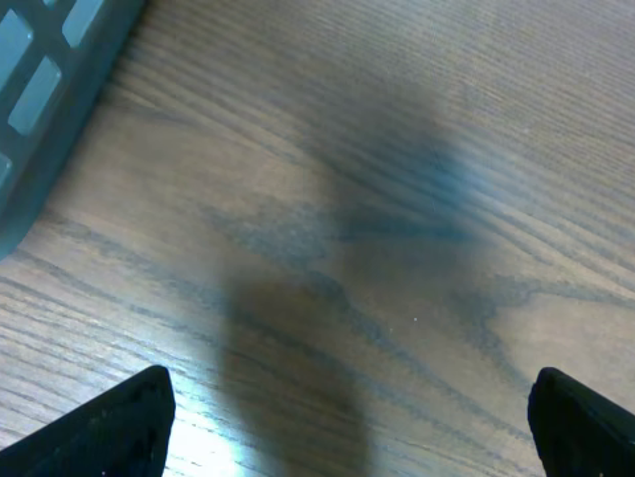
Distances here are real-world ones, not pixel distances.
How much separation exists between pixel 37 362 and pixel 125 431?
0.392ft

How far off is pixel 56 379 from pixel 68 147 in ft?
0.315

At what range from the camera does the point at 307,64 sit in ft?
0.700

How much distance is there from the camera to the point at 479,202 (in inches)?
8.14

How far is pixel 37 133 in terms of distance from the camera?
0.534ft

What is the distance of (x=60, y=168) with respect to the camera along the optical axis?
19.2 cm

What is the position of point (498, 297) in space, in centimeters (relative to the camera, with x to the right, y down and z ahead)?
(8.6, 2.8, 19.8)

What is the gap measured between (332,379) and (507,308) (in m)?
0.089

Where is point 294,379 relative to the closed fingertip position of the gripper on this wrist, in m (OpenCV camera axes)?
(-0.015, 0.026, 0.088)

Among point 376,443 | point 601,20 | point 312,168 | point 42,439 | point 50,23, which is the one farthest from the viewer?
point 601,20

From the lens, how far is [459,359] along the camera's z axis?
190 mm

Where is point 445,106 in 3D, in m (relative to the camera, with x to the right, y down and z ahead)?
(0.066, -0.067, 0.216)

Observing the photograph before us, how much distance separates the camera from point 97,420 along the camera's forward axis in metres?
0.075

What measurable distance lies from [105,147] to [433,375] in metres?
0.177

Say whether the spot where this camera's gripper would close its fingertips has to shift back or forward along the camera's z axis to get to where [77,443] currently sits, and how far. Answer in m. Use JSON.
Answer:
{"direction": "back", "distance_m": 0.025}

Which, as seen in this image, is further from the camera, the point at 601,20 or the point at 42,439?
the point at 601,20

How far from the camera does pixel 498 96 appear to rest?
22.0 centimetres

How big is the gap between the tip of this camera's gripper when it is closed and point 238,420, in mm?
99

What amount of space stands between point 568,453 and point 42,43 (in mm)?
187

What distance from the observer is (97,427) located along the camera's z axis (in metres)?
0.074

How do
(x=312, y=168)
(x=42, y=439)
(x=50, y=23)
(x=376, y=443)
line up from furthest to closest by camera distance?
(x=312, y=168), (x=376, y=443), (x=50, y=23), (x=42, y=439)

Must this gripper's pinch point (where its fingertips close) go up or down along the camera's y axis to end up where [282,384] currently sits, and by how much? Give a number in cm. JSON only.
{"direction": "down", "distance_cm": 2.8}

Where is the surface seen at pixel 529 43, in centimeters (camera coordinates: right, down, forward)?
(11.8, -10.8, 22.9)

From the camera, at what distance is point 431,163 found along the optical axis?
20.9 centimetres

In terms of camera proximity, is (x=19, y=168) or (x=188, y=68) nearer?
(x=19, y=168)

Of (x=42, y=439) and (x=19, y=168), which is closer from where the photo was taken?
(x=42, y=439)

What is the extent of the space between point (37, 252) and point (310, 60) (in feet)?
0.490
